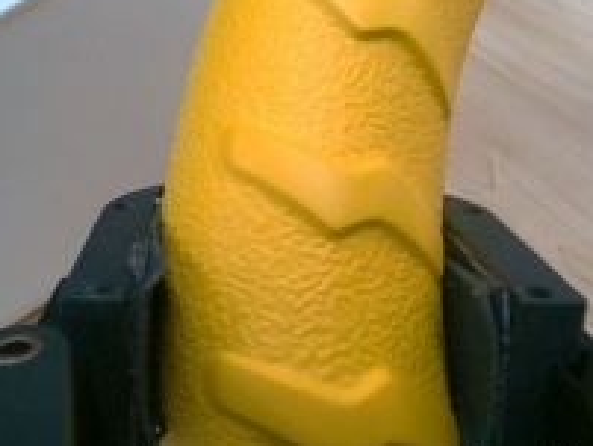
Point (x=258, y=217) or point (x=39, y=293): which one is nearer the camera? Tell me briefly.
It looks like point (x=258, y=217) is nearer.
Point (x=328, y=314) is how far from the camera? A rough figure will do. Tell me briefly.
Approximately 73 mm.
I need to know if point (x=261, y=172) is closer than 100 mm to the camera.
yes
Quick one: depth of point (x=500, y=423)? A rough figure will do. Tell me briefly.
Approximately 75 mm.
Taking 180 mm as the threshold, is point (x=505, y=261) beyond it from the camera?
no
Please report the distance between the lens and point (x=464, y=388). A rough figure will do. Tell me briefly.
Roughly 80 mm.
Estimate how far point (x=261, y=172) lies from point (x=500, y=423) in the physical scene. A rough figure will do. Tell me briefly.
Best guess: 39 mm.
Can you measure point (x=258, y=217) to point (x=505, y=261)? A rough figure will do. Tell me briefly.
Somewhere around 31 mm.
